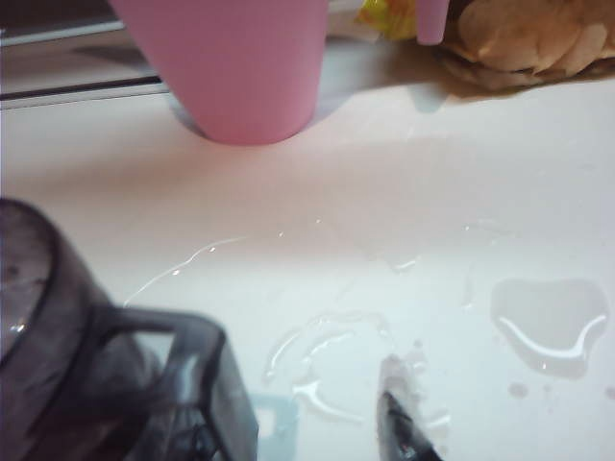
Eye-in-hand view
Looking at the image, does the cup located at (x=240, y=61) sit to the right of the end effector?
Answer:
No
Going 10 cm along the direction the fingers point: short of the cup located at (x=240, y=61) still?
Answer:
Yes
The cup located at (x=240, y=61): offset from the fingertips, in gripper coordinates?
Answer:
3.3 cm to the left, 3.6 cm up and 18.0 cm forward
